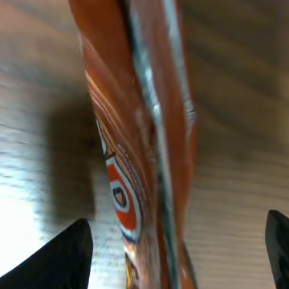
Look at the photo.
fingertips to the orange packet at pixel (136, 152) along approach axis (cm): 1
gripper-frame up/down to the orange packet at pixel (136, 152) (cm; use signs: + is up): 3
left or right the orange packet at pixel (136, 152): left
